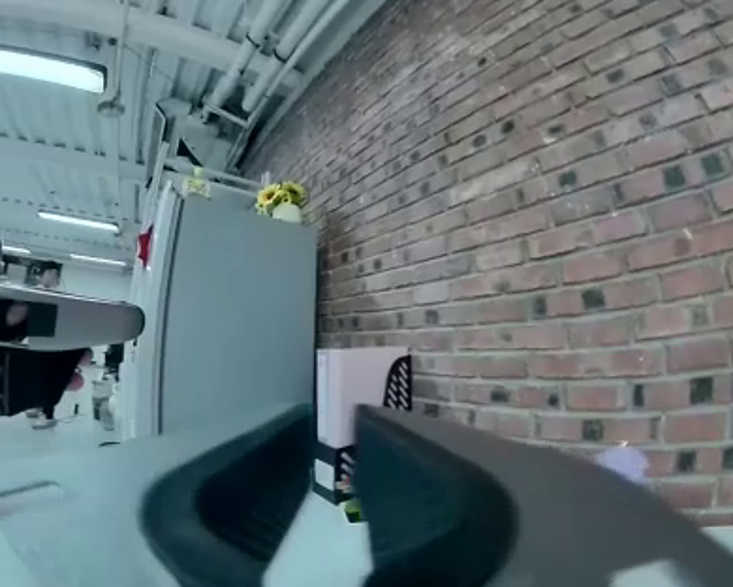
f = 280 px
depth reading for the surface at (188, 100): 1798 millimeters.
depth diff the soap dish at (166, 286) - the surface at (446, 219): Not in frame.
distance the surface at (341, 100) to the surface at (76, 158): 3247 millimeters.
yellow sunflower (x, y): (279, 198)
